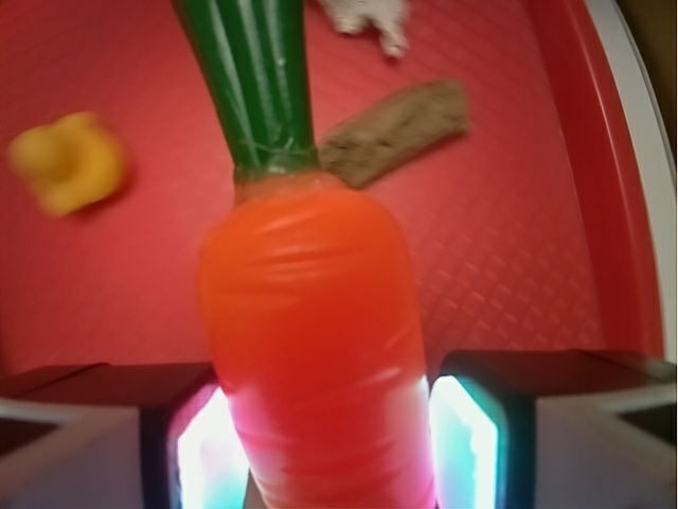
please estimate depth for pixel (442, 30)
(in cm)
14.0 cm
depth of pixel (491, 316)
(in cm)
14.4 cm
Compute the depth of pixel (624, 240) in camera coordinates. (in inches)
5.1 in
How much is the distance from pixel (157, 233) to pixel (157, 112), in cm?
4.8 cm
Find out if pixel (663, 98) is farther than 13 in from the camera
no
